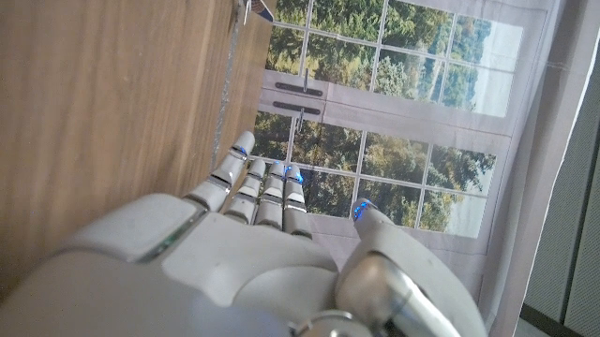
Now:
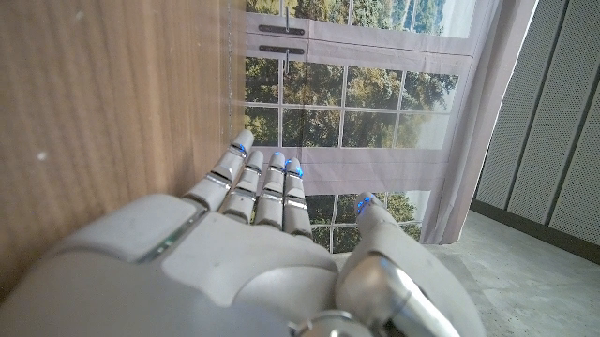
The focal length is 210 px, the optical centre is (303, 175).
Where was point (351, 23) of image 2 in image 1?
[372, 90]
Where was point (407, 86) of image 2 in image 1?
[434, 160]
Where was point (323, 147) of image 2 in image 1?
[332, 216]
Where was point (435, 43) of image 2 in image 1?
[467, 119]
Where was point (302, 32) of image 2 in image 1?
[320, 93]
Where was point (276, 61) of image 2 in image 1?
[289, 118]
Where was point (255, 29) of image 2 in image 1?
[271, 86]
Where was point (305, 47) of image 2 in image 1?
[321, 108]
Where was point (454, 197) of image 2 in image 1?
[496, 303]
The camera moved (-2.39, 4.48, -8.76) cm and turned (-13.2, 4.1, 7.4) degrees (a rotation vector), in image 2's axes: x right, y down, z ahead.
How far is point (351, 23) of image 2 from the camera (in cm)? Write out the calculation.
Same point in image 1: (372, 90)
Lens distortion: small, but non-square pixels can throw off triangulation
Depth ≈ 59.2 cm
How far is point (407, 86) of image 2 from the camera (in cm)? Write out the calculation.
Same point in image 1: (434, 160)
Lens distortion: small, but non-square pixels can throw off triangulation
Depth ≈ 66.5 cm
